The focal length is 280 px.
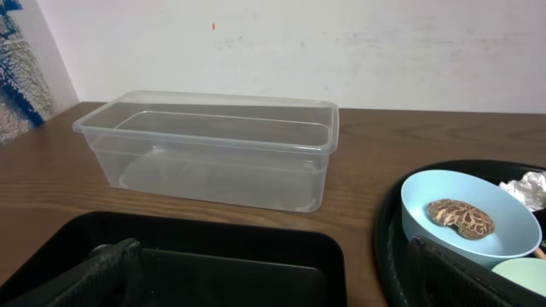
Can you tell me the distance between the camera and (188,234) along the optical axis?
0.28 meters

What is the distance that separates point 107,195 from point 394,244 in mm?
367

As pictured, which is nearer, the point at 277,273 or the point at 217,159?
the point at 277,273

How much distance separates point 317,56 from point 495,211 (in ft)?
1.30

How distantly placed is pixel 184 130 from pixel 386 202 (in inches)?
12.37

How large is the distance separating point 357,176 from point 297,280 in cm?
19.3

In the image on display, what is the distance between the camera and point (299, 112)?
1.289 ft

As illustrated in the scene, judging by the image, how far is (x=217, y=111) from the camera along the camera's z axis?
16.49 inches

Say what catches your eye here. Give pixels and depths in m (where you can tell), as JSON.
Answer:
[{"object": "clear tub", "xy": [214, 148]}, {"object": "tissue", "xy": [531, 188], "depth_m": 0.321}]

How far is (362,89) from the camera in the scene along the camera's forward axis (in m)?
0.58

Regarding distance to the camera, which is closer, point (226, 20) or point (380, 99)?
point (226, 20)

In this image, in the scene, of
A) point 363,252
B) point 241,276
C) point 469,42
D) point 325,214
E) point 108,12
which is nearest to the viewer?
point 241,276

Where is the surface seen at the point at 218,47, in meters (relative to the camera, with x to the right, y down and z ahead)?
(-0.116, -0.219, 0.568)

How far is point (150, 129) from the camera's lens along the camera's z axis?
1.457ft

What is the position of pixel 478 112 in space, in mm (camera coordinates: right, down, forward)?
(432, -89, 583)

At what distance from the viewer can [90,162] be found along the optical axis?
444 mm

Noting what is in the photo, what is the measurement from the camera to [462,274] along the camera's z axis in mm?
68

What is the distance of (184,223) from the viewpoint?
10.83 inches
